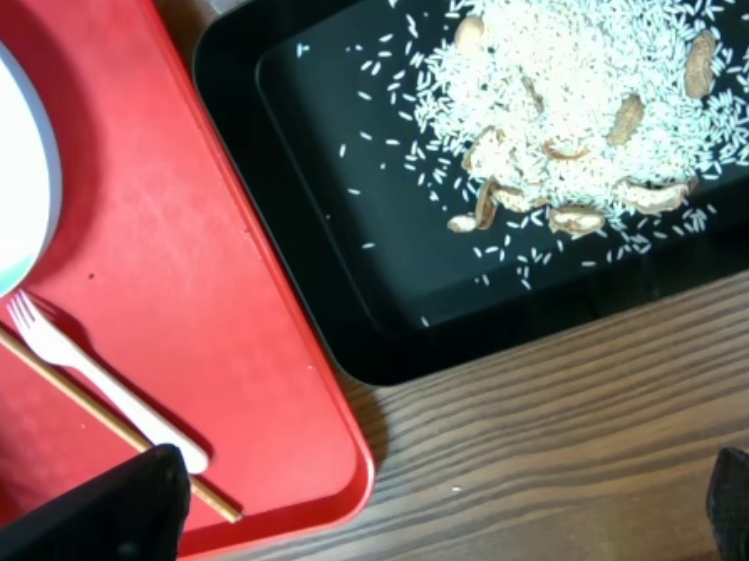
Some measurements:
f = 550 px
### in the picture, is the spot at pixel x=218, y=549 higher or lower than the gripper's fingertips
Lower

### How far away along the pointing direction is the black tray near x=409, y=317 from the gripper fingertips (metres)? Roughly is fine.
0.19 m

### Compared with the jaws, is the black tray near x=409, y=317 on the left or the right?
Left

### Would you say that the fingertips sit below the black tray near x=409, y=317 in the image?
Yes

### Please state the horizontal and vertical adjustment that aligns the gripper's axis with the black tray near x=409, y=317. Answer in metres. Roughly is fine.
Left: 0.02 m, down: 0.08 m

